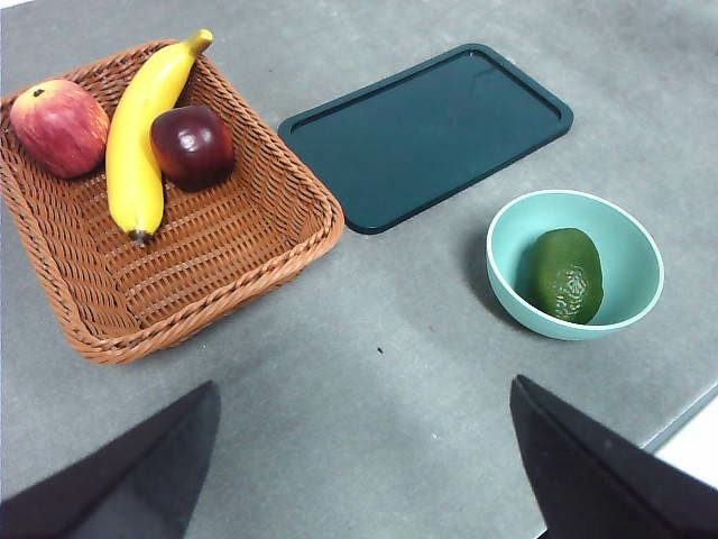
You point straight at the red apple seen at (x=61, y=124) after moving 24.0 centimetres left and 3.8 centimetres up.
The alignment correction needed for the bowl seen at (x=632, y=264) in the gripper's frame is 19.4 centimetres right and 5.7 centimetres down.
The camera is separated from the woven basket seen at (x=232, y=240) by 41.7 centimetres.
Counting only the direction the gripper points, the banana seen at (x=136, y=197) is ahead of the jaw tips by 28.3 centimetres.
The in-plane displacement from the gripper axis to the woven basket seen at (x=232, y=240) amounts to 11.1 centimetres left and 5.3 centimetres down.
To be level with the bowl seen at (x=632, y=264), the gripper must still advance 24.9 centimetres.
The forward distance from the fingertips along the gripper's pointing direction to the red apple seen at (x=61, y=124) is 31.0 centimetres.
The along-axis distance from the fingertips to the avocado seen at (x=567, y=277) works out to 23.2 centimetres.
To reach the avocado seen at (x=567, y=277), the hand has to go right.
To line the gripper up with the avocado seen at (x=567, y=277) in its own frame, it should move 14.0 centimetres right and 6.1 centimetres down.
